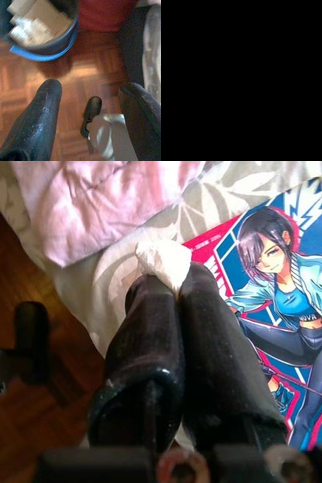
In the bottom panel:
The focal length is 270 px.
Q1. how far away is the colourful comic magazine at (286, 296) from the camera in this shot
I need it in cm. Answer in JSON.
A1. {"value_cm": 21.6}

Q2. What's the z-distance of the floral bed sheet at (219, 194) from the camera in cm? Answer in JSON.
A2. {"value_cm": 21.1}

Q3. quick q: the crumpled white paper wad at (163, 262) under 4.9 cm from the cam? Answer in JSON.
A3. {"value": false}

Q4. Give me the range from the camera to the spot at (15, 330). I need it in cm. Answer in JSON.
A4. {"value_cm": 64.5}

